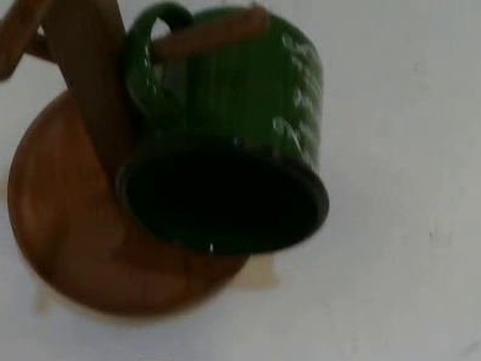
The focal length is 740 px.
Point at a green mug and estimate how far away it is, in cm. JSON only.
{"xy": [220, 178], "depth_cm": 35.9}
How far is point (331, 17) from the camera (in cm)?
46.3
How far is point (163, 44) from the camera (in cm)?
27.8
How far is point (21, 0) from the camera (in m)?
0.213
